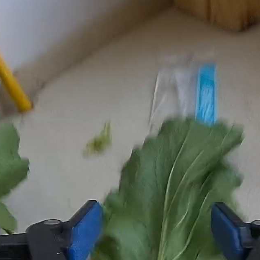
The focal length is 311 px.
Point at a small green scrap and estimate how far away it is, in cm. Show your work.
Location: (99, 142)
Opposite edges: (88, 156), (111, 130)
Size in the image = √((111 − 88)² + (156 − 130)²) = 35 px
Actual size ≈ 3.6 cm
Distance from the camera = focal length × actual size / size in the image = 311 × 3.6 / 35 = 32.0 cm
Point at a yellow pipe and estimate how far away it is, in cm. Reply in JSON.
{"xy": [11, 91], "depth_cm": 38.0}
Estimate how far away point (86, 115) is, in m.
0.356
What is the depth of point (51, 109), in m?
0.386
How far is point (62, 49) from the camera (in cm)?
43.3
